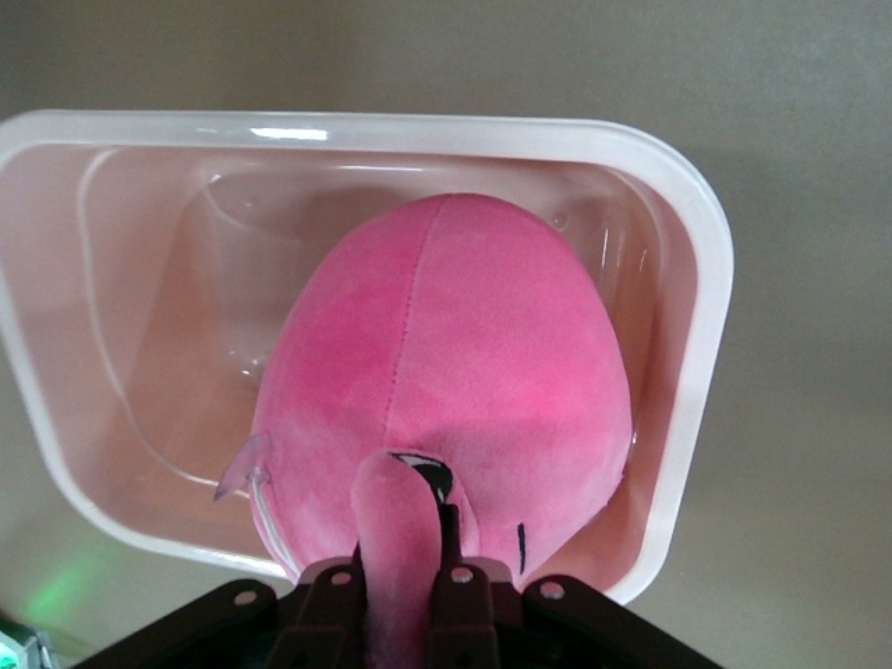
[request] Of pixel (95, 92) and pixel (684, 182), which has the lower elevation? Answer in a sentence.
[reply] It's pixel (95, 92).
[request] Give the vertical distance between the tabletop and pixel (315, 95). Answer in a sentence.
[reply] It's 0.0 cm up.
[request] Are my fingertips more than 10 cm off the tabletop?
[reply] yes
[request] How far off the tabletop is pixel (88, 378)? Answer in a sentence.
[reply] Its height is 10.8 cm.
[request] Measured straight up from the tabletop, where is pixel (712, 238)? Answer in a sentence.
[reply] It's 14.7 cm up.
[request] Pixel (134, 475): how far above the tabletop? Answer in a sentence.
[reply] It's 11.0 cm up.
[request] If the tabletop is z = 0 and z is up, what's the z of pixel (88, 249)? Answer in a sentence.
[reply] Its height is 8.9 cm.
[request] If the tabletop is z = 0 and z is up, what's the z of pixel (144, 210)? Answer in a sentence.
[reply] It's 4.9 cm up.
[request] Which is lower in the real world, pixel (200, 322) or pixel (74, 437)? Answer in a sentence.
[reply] It's pixel (200, 322).
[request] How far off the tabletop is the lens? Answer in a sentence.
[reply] The camera is at 33.8 cm.
